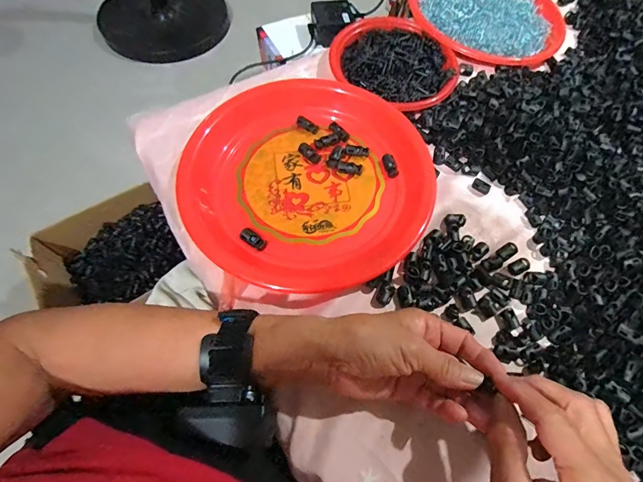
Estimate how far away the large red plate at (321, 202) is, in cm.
38.7
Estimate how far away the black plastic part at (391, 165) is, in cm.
41.9
